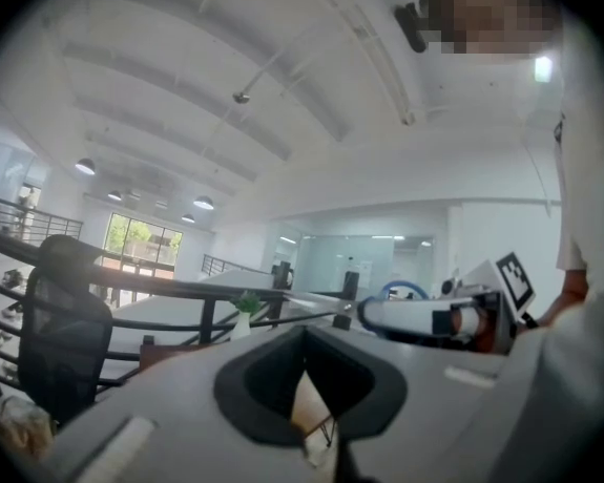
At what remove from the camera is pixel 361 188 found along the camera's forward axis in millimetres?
2153

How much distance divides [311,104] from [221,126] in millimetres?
2009

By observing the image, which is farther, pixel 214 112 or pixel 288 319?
pixel 214 112

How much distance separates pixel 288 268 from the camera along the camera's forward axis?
9.722 feet

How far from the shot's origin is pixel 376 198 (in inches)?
76.67

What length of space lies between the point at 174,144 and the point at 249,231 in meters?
3.074

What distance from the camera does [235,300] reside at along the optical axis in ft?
2.299

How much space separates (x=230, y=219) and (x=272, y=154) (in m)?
2.576

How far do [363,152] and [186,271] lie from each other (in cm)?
683.8

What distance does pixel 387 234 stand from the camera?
3582 millimetres

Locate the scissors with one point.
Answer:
[401,290]

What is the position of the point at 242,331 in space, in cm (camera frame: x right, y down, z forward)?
(-29.7, 44.6, 69.0)

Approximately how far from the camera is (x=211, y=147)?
11.104 feet

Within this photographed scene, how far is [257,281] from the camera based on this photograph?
8.812 feet

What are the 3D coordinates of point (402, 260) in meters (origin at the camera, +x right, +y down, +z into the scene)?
(2.573, 0.478, 3.649)

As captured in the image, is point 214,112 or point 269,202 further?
point 269,202

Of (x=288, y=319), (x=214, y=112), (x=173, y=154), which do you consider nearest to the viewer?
(x=288, y=319)

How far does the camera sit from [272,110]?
2391 millimetres
